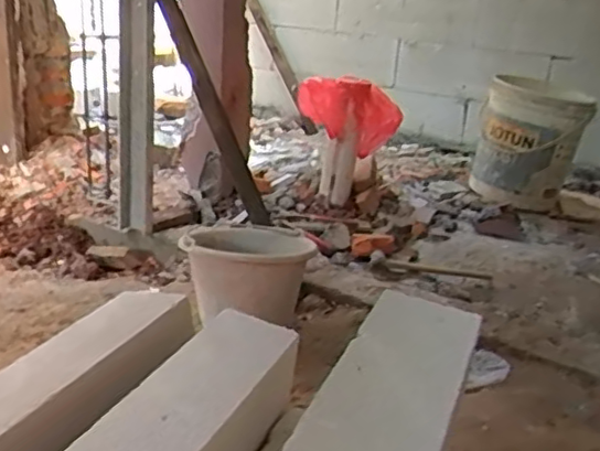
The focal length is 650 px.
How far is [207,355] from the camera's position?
0.700 m

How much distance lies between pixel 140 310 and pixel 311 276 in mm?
670

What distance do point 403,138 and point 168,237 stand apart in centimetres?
135.7

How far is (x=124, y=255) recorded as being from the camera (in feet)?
4.926

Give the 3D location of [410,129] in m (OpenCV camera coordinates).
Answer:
(0.455, -0.394, 2.677)

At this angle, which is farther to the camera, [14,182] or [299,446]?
[14,182]

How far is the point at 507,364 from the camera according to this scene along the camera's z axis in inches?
43.32

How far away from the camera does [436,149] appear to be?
8.388 ft

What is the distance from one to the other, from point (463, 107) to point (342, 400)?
2.002m

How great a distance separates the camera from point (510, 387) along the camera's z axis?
3.403 ft

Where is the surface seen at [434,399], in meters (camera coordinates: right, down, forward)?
(0.104, 0.136, 0.509)

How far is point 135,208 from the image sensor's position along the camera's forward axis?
1.492m

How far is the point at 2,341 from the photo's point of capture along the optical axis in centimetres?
115.6

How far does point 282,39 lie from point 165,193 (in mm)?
1161

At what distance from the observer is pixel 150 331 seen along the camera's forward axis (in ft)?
2.682

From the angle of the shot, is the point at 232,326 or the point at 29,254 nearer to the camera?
the point at 232,326

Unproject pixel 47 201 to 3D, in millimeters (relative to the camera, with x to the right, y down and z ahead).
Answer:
(-681, -66, 1771)

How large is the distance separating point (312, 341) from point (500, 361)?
32.6 cm

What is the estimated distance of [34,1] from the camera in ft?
6.057

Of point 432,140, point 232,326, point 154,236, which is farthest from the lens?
point 432,140

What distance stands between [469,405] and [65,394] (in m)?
0.577

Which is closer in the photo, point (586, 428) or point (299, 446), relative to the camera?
point (299, 446)

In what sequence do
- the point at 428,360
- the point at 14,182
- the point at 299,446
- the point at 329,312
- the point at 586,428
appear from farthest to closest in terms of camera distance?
the point at 14,182 → the point at 329,312 → the point at 586,428 → the point at 428,360 → the point at 299,446
